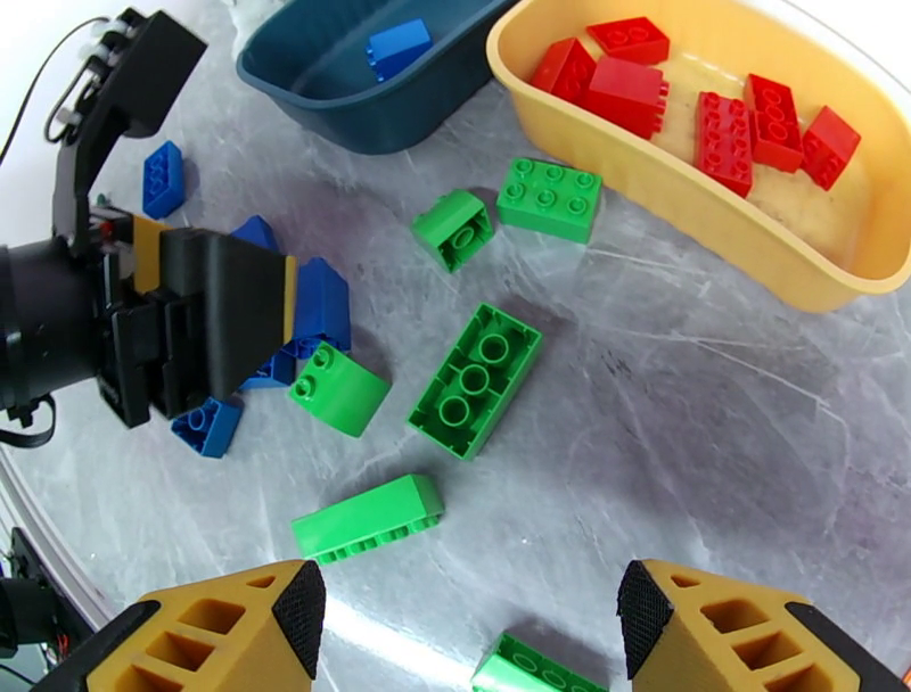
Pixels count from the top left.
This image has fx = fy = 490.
In which lateral direction, left or right, does the yellow tub seen at (707, 240) sit relative to the gripper? Right.
